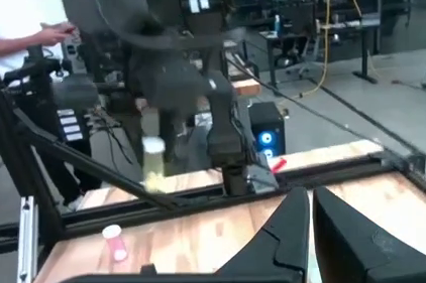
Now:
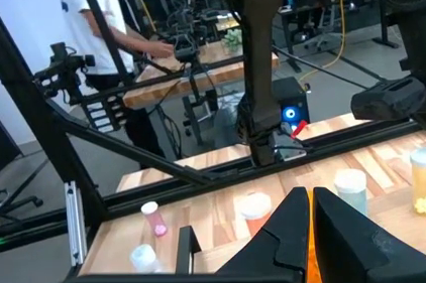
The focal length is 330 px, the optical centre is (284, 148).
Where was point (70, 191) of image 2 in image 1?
[26, 207]
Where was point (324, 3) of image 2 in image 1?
[310, 33]
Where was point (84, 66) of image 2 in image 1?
[59, 70]
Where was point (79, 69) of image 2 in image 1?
[53, 73]
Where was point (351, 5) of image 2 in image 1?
[335, 37]
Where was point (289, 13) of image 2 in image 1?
[275, 39]
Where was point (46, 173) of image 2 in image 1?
[0, 176]
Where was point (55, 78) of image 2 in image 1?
[26, 79]
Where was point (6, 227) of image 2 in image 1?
out of view
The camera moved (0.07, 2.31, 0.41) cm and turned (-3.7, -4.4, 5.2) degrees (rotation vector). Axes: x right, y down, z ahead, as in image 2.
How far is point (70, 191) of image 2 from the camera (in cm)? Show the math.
In image 1: (26, 207)
Lens distortion: too large to triangulate
Depth ~ 61.6 cm
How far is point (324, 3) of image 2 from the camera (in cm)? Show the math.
In image 1: (310, 33)
Lens distortion: small
Corrected for the turn = (310, 33) rotated by (3.7, 4.4, -5.2) degrees = (325, 4)
Disparity in x = 325 - 324 = 1 px, too small to triangulate
Depth ~ 409.8 cm
